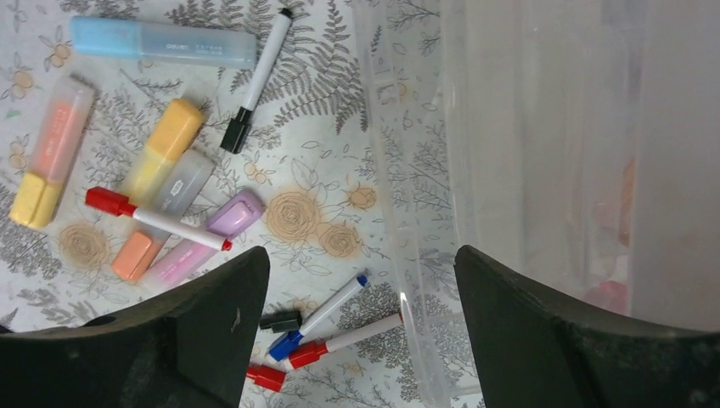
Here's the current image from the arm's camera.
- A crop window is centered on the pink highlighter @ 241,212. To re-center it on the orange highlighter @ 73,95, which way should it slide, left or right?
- left
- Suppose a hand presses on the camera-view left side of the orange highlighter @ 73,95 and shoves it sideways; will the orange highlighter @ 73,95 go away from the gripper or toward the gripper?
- toward the gripper
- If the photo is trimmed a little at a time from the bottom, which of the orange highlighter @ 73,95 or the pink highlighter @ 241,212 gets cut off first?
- the pink highlighter
